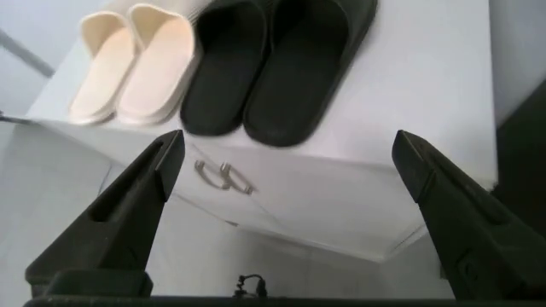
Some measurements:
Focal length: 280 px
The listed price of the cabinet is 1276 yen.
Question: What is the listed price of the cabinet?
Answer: 1276 yen

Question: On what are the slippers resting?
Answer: The slippers are resting on top of a white cabinet.

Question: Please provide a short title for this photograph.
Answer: Two Pairs of Slippers on a Cabinet

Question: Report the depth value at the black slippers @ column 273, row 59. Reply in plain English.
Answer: That's 31.2 cm.

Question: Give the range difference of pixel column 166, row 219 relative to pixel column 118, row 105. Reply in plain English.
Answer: Looks like 72.0 cm.

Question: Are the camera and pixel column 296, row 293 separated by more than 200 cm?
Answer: no

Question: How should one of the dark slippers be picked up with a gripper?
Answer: Grasp it gently by its upper strap.

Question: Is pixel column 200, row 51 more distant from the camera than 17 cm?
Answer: yes

